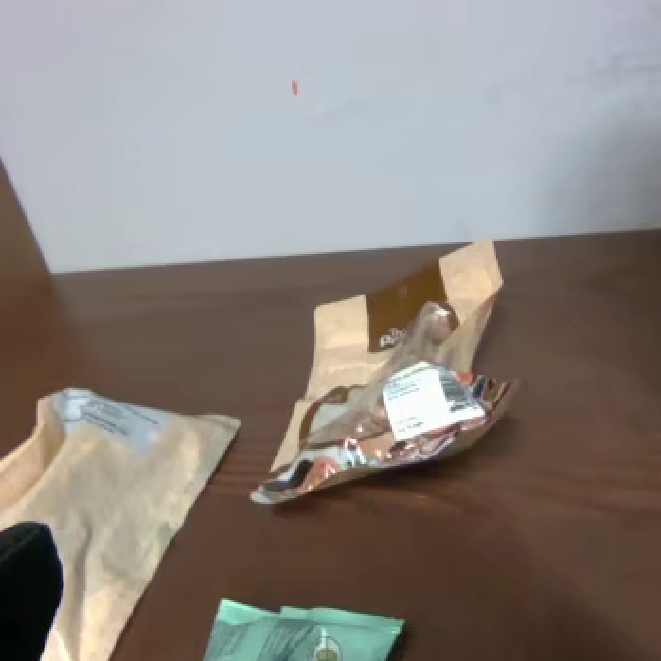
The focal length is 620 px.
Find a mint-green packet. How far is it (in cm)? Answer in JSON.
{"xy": [298, 644], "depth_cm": 23.2}
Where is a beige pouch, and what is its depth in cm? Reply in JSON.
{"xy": [105, 476], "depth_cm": 34.8}
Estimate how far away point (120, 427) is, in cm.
36.8
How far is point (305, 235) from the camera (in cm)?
65.4
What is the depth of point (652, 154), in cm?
54.4
